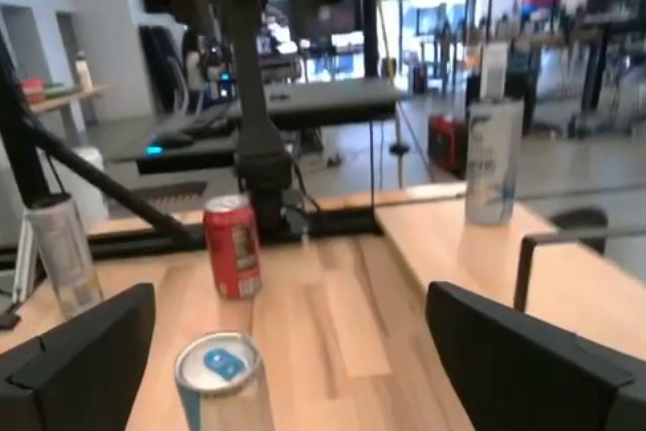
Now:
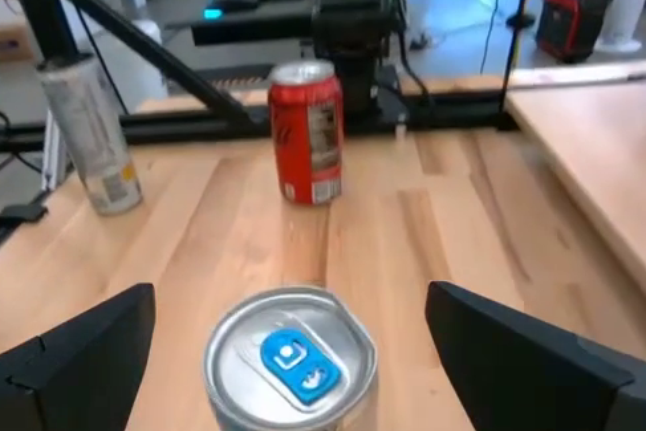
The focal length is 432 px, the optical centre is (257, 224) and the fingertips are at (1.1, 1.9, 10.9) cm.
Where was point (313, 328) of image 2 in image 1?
[230, 349]
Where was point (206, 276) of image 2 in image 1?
[161, 357]
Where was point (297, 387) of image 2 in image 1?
[222, 372]
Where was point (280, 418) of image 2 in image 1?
[214, 386]
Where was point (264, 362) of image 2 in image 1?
[205, 363]
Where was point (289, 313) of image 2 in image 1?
[219, 343]
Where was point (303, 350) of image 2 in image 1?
[225, 357]
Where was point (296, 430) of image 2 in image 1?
[221, 389]
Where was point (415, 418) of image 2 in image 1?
out of view
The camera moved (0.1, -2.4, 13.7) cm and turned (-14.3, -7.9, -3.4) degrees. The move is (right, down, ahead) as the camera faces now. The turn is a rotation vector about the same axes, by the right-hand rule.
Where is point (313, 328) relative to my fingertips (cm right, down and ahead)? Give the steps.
Match in image 1: (230, 349)
Lens distortion: small
Without the rotation = (230, 349) rotated by (14.3, 7.9, 3.4) degrees = (286, 238)
Shift in y = 238 - 328 = -90 px
Pixels from centre = 238 - 224 = 14 px
Depth = (focal length * move down - pixels from centre * move ahead) / shift = (432 * (-2.4) - 14 * 13.7) / (-90) = (-1036.8 - 191.8) / (-90) = -1228.6 / (-90) = 13.7 cm
Right of the camera = (x - centre x) * depth / focal length = (313 - 257) * 13.7 / 432 = 1.8 cm
Down from the camera = (y - centre y) * depth / focal length = (328 - 224) * 13.7 / 432 = 3.3 cm
Offset = (right, down, depth) - fingertips = (1.8, 3.3, 13.7) - (1.1, 1.9, 10.9) = (0.7, 1.4, 2.8) cm
Between the fingers? no
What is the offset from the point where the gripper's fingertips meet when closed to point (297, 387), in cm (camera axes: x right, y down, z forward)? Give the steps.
Match in image 1: (222, 372)
Lens distortion: small
Without the rotation = (222, 372) rotated by (14.3, 7.9, 3.4) degrees = (277, 258)
Shift in y = 258 - 387 = -129 px
Pixels from centre = 258 - 224 = 34 px
Depth = (focal length * move down - pixels from centre * move ahead) / shift = (432 * (-2.4) - 34 * 13.7) / (-129) = (-1036.8 - 465.8) / (-129) = -1502.6 / (-129) = 11.6 cm
Right of the camera = (x - centre x) * depth / focal length = (297 - 257) * 11.6 / 432 = 1.1 cm
Down from the camera = (y - centre y) * depth / focal length = (387 - 224) * 11.6 / 432 = 4.4 cm
Offset = (right, down, depth) - fingertips = (1.1, 4.4, 11.6) - (1.1, 1.9, 10.9) = (0.0, 2.5, 0.7) cm
Between the fingers? no
